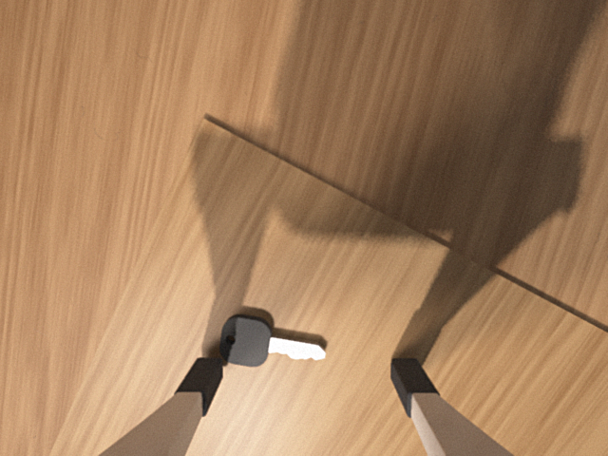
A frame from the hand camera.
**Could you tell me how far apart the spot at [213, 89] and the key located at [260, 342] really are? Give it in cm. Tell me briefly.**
approx 9.1 centimeters

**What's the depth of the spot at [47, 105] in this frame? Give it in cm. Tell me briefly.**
Roughly 11.3 centimeters.

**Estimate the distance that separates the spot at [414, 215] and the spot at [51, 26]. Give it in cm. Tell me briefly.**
Roughly 14.2 centimeters.

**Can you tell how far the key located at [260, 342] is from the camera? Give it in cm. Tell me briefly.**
I'd say 11.5 centimeters.

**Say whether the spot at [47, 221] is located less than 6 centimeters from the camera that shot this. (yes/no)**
no

